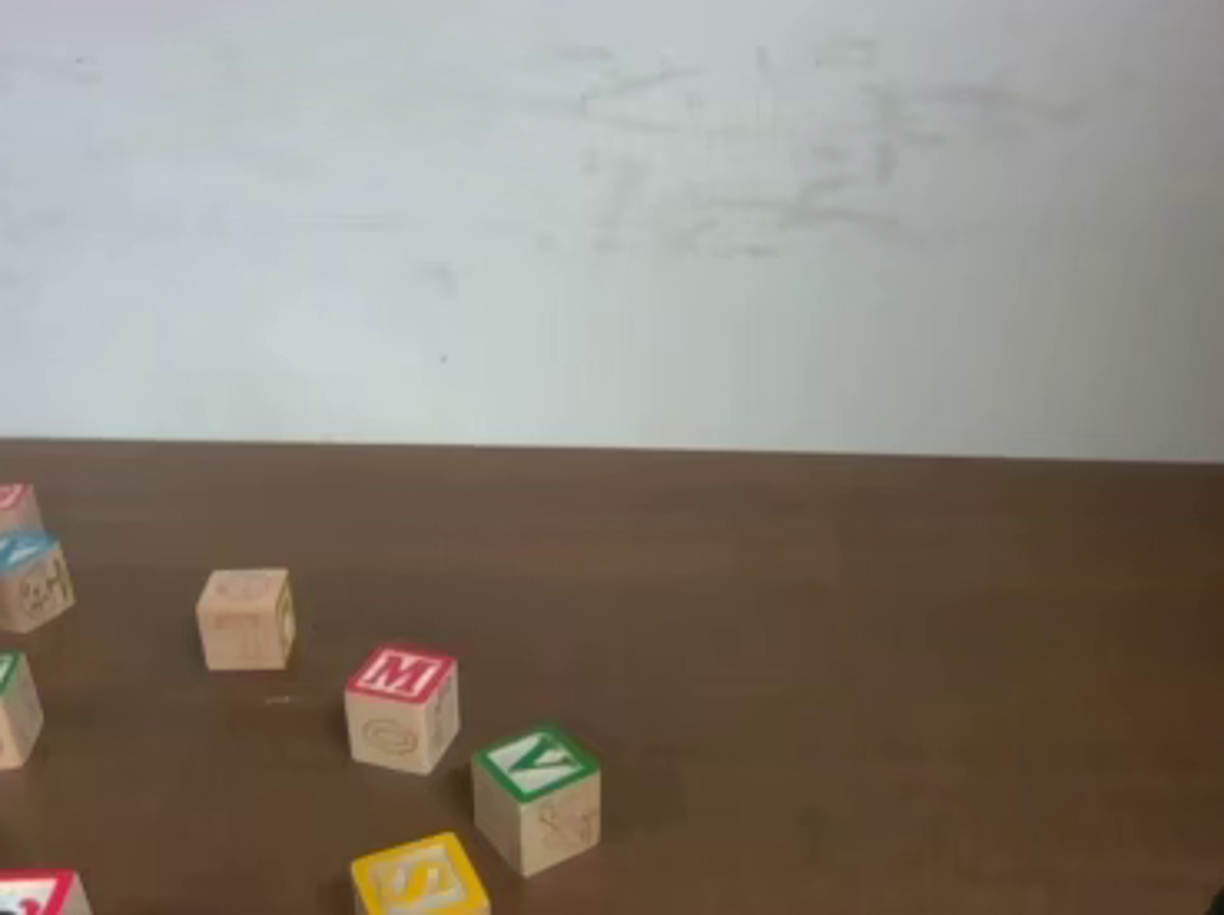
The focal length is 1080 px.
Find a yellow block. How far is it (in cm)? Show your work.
Pixel: (416, 883)
Opposite edges: (363, 902), (471, 869)
Span in pixels = sqrt((471 - 363)^2 + (902 - 869)^2) = 113 px
Physical span: about 3.0 cm
Distance from the camera = focal length * physical span / span in pixels = 1080 * 3.0 / 113 = 28.7 cm
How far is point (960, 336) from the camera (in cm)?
58.7
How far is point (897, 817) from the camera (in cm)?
35.9
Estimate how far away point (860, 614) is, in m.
0.47
